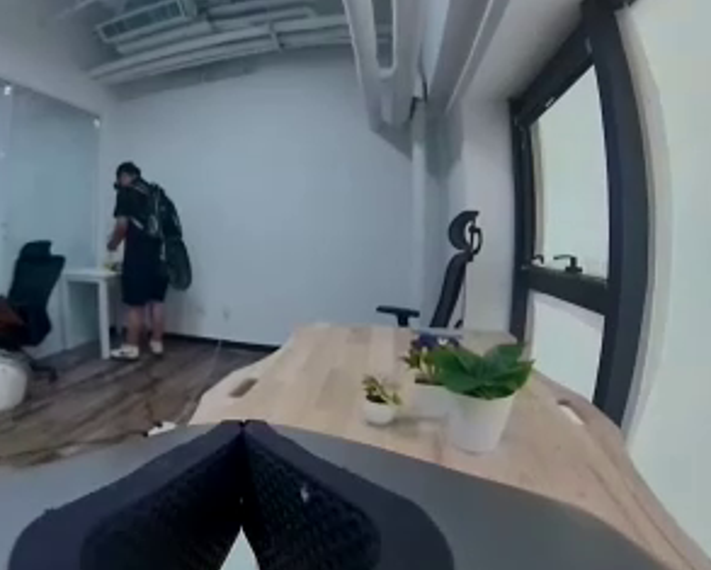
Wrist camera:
[INFO] the point at x=183, y=403 depth value (m): 2.2
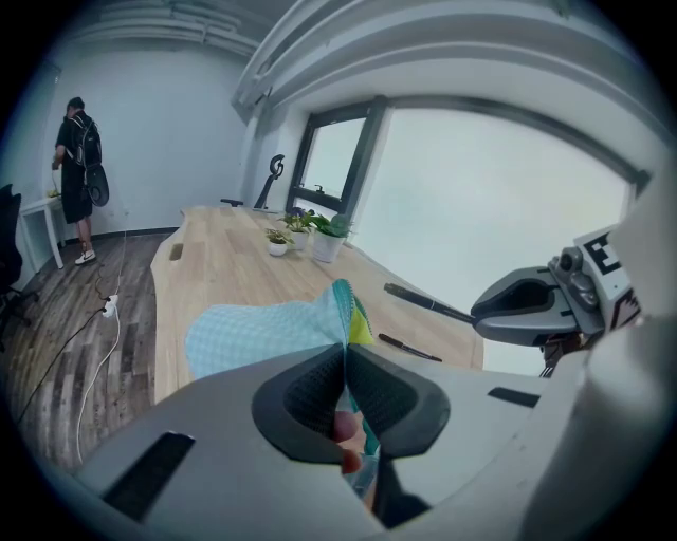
[INFO] the point at x=371, y=137 depth value (m): 0.9
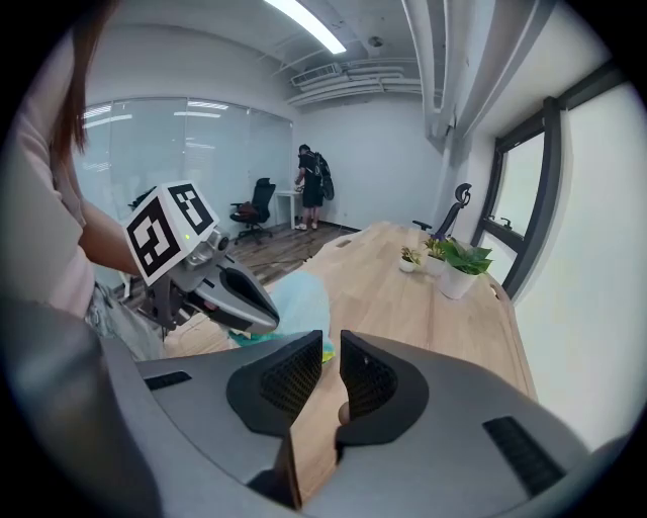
[INFO] the point at x=328, y=123 depth value (m): 2.6
